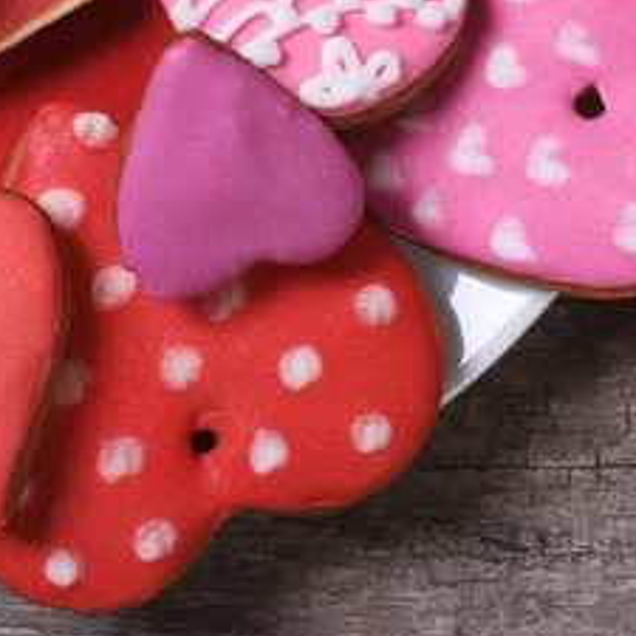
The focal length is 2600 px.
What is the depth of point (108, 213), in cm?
41.5
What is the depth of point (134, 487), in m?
0.417
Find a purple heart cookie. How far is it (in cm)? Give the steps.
Position in the image: (227, 176)
Opposite edges: (142, 106), (329, 255)
Apparent span = √((329 − 142)² + (255 − 106)²) = 239 px
Real span ≈ 3.7 cm
Depth = focal length × real span ÷ apparent span = 2600 × 3.7 ÷ 239 = 40.3 cm
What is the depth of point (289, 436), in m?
0.418
